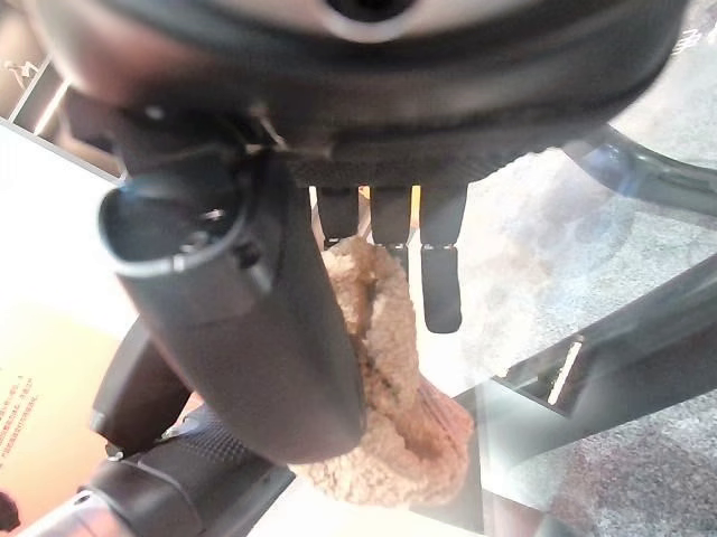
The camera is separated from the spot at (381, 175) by 6.8 cm.
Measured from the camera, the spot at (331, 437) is 7.7 cm away.
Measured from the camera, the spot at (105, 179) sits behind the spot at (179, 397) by 104.8 cm.
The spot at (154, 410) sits 17.0 cm from the camera.
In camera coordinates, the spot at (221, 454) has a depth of 17.1 cm.
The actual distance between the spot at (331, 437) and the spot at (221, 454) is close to 12.4 cm.
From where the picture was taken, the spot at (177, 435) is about 17.4 cm away.
